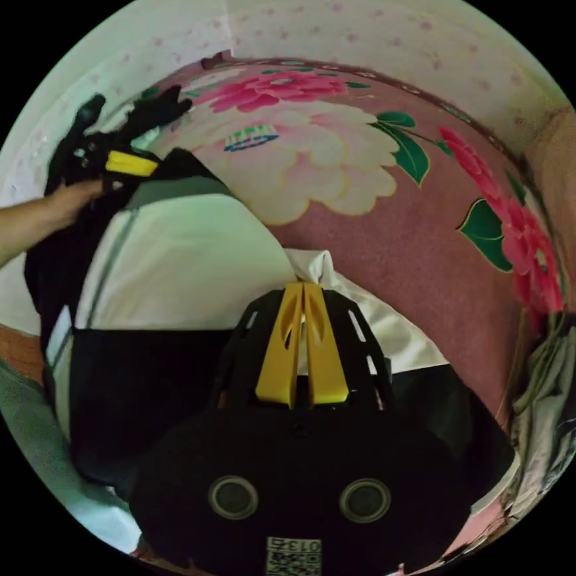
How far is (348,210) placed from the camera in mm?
203

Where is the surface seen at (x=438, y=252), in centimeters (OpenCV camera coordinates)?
(18.7, -4.3, 18.1)

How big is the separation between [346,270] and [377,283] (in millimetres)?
35

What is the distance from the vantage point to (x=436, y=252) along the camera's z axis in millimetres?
181

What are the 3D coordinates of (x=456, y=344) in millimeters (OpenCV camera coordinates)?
(187, 65, 148)

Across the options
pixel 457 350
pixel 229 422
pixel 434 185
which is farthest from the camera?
pixel 434 185

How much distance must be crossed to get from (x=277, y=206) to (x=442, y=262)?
216 mm

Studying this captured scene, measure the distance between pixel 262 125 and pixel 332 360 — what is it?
1.356ft

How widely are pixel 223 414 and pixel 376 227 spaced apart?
221mm

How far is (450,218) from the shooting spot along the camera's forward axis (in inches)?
7.70

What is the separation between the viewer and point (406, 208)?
202 mm

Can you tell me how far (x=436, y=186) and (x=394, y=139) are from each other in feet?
0.459

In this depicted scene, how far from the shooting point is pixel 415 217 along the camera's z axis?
19.7 cm

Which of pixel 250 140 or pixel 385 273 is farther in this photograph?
pixel 250 140

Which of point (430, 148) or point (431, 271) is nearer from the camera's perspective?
point (431, 271)

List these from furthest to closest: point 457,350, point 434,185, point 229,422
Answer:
point 434,185, point 457,350, point 229,422

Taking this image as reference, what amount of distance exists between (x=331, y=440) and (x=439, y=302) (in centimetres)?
20.1

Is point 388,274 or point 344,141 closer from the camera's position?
point 388,274

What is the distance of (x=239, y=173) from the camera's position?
235 mm

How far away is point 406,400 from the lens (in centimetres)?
12.2

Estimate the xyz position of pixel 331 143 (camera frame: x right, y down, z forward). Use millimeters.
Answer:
(71, -245, 250)

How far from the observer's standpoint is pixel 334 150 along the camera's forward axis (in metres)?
0.243

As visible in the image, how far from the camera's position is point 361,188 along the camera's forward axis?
0.214 m
